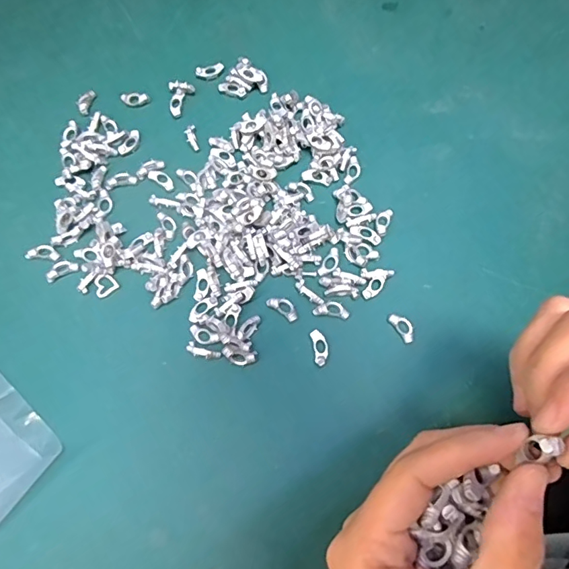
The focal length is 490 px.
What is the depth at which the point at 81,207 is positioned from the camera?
32.4 cm

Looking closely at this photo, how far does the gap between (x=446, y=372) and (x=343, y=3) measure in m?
0.302

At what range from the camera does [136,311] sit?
30.8cm

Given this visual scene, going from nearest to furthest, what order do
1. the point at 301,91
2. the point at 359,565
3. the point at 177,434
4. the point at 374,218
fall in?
the point at 359,565, the point at 177,434, the point at 374,218, the point at 301,91

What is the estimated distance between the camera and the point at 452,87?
0.367m

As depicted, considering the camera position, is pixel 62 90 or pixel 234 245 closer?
pixel 234 245

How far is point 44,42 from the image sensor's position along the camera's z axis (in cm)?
37.9

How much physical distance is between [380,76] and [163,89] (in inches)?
6.46

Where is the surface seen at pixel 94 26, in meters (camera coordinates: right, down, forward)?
(-0.151, -0.205, 0.385)

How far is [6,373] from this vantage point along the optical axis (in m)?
0.297

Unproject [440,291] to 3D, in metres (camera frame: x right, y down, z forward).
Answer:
(0.100, 0.005, 0.310)

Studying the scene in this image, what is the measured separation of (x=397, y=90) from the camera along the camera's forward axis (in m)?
0.366

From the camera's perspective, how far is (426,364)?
293 mm

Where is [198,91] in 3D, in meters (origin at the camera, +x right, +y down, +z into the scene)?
(-0.065, -0.144, 0.363)

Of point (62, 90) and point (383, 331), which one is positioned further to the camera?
point (62, 90)

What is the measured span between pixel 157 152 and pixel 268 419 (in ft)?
0.655

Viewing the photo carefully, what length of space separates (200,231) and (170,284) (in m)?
0.039

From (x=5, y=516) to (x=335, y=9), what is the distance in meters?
0.419

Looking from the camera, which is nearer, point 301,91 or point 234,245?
point 234,245

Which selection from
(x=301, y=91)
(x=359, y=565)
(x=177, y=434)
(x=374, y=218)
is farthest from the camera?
(x=301, y=91)

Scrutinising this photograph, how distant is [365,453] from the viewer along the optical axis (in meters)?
0.283

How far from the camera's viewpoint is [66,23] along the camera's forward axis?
0.386 metres

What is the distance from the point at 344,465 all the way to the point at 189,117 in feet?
0.856
